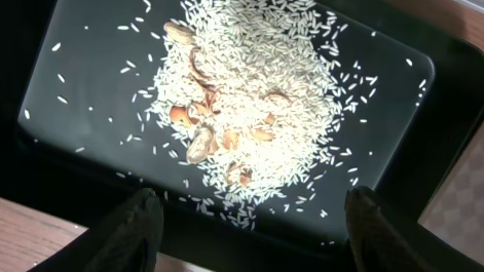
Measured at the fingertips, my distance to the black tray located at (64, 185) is 6.7 inches.
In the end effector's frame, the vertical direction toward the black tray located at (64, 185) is down.
